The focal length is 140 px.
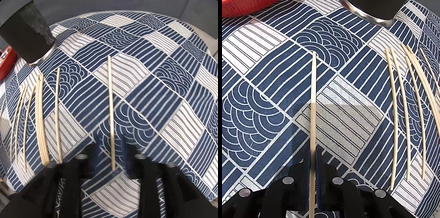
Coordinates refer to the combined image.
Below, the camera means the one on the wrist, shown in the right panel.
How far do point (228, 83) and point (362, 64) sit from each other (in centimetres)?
16.4

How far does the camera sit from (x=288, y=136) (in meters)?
0.13

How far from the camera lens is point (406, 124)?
164mm

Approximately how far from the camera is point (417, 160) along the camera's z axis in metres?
0.16

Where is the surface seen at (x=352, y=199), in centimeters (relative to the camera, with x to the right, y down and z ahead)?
(1.2, 4.6, 6.0)

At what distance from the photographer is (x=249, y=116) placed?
122 mm

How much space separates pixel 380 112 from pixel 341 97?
52mm

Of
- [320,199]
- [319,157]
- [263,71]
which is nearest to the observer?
[320,199]

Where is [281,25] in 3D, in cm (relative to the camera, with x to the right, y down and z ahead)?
(-6.2, -11.6, 15.7)

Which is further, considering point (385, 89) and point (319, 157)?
point (385, 89)

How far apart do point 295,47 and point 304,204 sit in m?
0.16

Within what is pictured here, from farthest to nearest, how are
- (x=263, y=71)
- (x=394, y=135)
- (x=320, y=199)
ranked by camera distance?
(x=394, y=135) > (x=263, y=71) > (x=320, y=199)

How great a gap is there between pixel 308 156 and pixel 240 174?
0.248ft

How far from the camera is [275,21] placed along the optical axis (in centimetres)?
15.7

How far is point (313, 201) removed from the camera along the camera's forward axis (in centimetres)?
11.1

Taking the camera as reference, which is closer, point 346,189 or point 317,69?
point 346,189

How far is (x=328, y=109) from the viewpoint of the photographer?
144 mm

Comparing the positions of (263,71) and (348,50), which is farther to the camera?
(348,50)

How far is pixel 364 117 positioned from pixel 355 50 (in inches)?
3.54

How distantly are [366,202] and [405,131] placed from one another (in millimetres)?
129

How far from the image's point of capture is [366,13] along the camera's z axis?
0.630ft

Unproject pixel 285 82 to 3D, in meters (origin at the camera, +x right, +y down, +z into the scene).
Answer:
(-0.048, -0.029, 0.140)

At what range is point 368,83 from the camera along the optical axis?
16.5 cm
